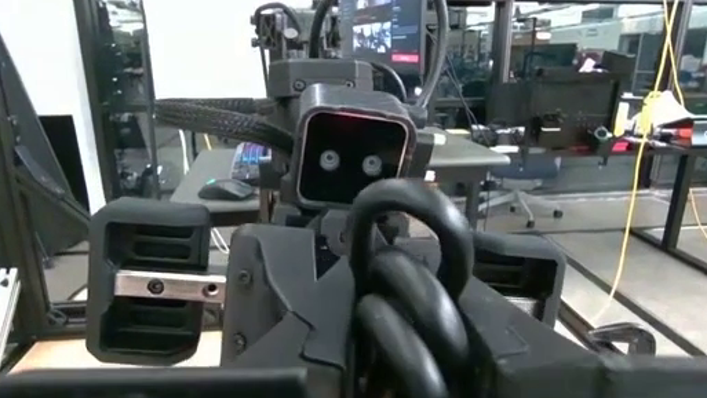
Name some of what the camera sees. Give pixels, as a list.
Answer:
- cable (403, 291)

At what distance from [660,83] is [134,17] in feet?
11.65

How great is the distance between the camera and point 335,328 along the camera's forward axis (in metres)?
0.07

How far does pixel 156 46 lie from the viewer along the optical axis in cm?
272.1

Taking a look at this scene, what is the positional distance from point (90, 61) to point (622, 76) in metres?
3.37

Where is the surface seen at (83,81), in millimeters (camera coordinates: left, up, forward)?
(1919, 832, 3133)

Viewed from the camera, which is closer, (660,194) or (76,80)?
(76,80)

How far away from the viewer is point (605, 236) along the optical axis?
10.044 ft

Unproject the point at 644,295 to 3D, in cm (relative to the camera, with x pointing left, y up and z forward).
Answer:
(-149.9, -49.7, 231.2)

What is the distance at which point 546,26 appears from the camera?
11.612ft

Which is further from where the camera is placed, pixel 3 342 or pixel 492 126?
pixel 492 126

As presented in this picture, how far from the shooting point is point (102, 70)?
10.587 feet

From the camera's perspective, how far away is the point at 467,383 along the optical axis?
0.07m

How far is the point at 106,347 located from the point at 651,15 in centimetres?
450.5

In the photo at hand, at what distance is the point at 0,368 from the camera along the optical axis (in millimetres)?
529

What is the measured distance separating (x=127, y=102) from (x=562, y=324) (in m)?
3.45

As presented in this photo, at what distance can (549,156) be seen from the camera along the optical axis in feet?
7.30

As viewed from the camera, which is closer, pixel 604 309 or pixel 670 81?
pixel 604 309
